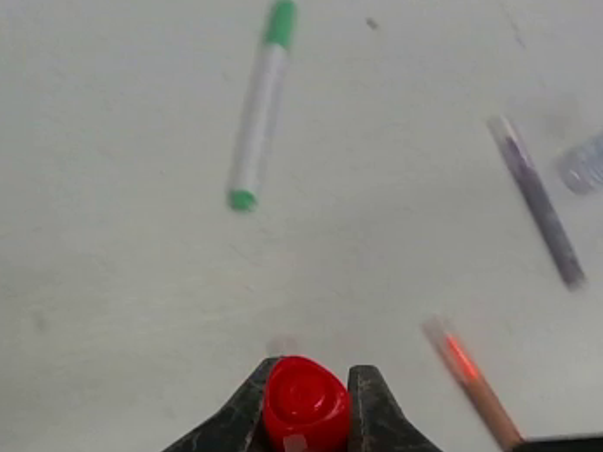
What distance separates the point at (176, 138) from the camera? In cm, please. 35.4 centimetres
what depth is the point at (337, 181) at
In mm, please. 382 millimetres
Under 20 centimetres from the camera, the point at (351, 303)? No
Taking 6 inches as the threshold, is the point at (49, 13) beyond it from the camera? Yes
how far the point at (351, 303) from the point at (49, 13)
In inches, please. 8.1 inches
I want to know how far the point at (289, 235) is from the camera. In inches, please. 14.3 inches
